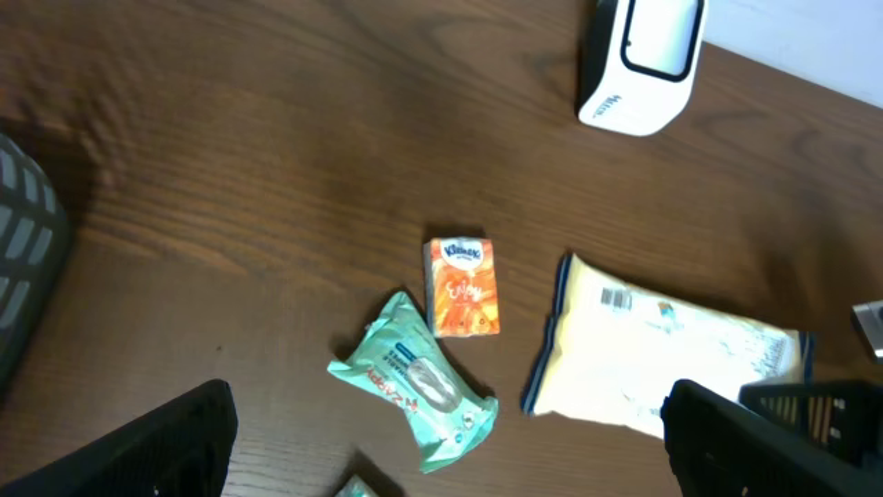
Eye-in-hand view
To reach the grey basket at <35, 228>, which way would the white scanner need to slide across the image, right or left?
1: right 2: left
2
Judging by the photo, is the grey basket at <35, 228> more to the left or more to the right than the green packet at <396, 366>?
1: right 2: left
2
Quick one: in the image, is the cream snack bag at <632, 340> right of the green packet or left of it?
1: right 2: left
1
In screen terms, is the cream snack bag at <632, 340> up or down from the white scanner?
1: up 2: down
2
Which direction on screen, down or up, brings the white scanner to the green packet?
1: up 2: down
2
